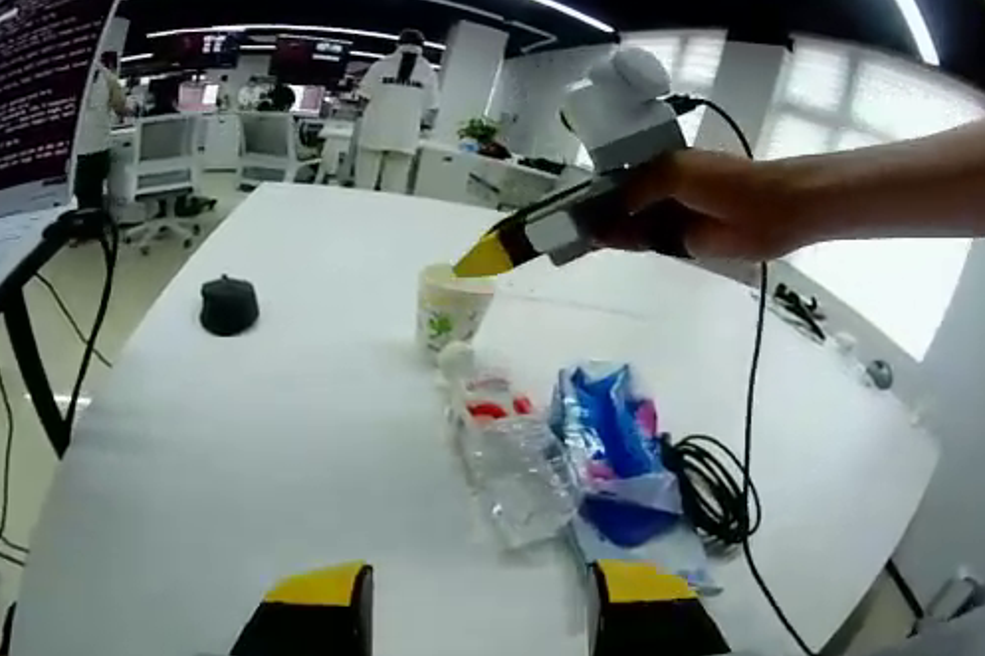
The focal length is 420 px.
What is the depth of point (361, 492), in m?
0.259
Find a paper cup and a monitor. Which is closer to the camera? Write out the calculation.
Paper cup: at (454, 304), depth ≈ 36.2 cm
Monitor: at (314, 62), depth ≈ 234.7 cm
Comparison: 36.2 < 234.7
Closer: paper cup
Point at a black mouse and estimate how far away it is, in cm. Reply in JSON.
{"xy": [230, 304], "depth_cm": 34.8}
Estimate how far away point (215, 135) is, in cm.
371.5
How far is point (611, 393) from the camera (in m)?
0.343
